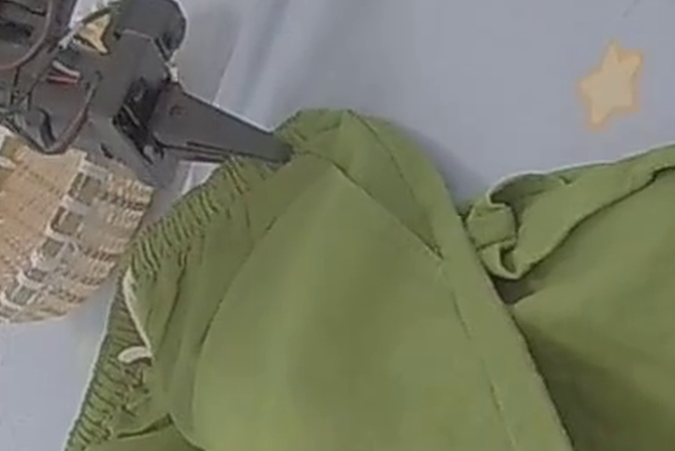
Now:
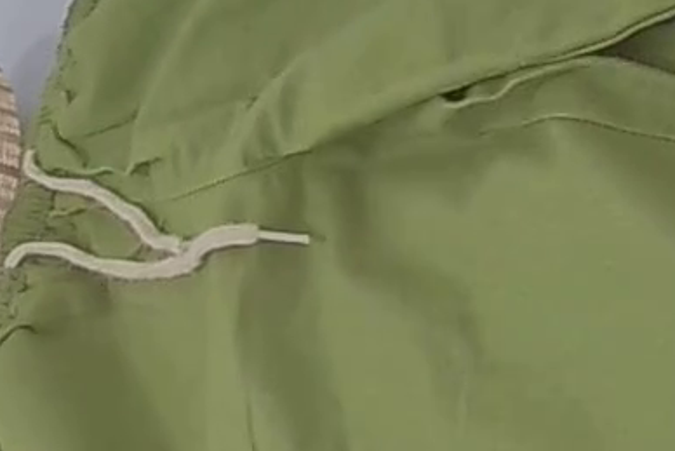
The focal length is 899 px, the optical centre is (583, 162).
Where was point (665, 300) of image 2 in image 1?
out of view
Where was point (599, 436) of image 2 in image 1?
out of view
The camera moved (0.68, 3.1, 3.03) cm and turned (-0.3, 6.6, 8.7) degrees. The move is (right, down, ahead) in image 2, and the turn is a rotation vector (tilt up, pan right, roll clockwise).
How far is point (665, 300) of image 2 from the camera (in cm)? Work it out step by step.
Match in image 1: out of view, so can't triangulate
Estimated depth ≈ 21.4 cm
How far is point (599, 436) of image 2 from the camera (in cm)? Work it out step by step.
Match in image 1: out of view, so can't triangulate
Estimated depth ≈ 22.0 cm
